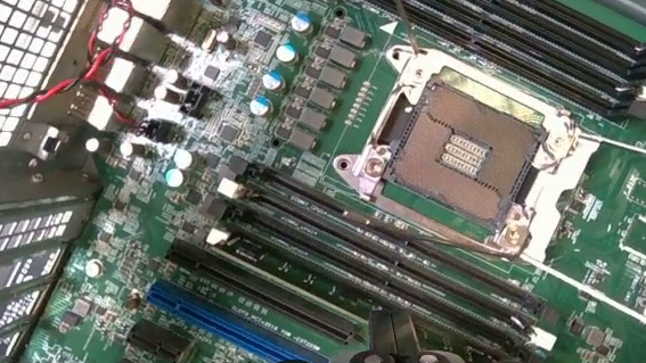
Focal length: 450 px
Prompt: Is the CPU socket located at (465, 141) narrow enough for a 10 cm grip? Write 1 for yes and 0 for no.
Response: 1

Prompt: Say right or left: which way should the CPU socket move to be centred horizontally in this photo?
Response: left

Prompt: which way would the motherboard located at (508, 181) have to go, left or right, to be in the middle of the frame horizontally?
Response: left

